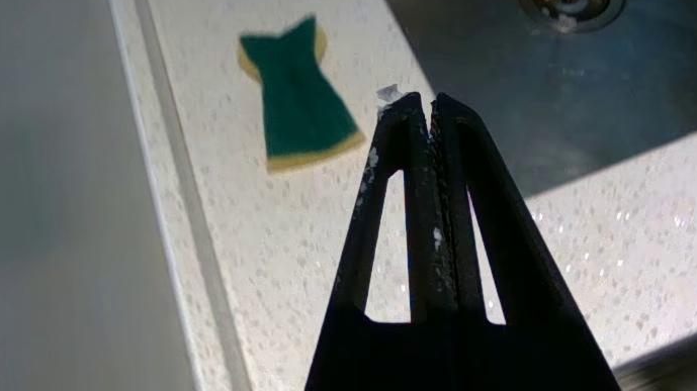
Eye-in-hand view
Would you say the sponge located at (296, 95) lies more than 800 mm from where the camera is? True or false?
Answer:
false
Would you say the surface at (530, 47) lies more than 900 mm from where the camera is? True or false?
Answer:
false
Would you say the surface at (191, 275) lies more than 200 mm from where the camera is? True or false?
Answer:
true
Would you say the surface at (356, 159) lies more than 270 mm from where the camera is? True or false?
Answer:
true
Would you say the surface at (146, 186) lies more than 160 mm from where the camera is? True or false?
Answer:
true
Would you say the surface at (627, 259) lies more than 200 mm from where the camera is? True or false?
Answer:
true
